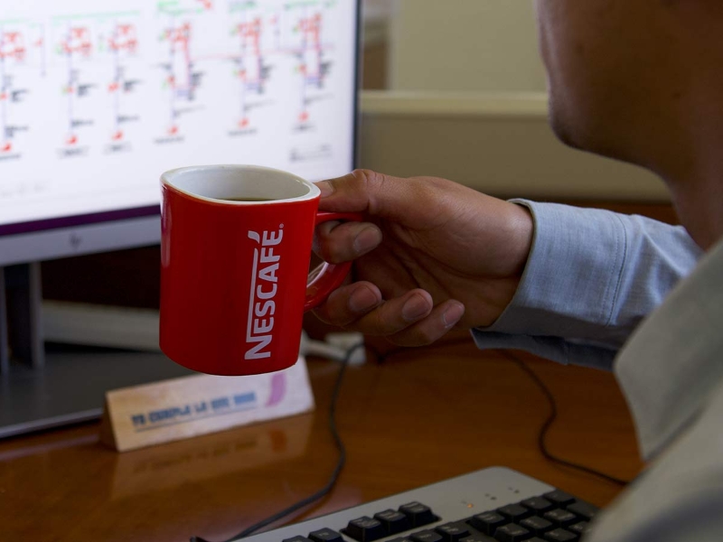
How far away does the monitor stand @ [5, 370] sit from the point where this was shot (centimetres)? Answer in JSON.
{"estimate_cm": 110.4}
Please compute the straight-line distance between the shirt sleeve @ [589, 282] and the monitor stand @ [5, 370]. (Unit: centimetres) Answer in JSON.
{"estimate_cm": 41.1}
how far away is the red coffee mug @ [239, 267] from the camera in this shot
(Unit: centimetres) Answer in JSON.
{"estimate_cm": 78.6}
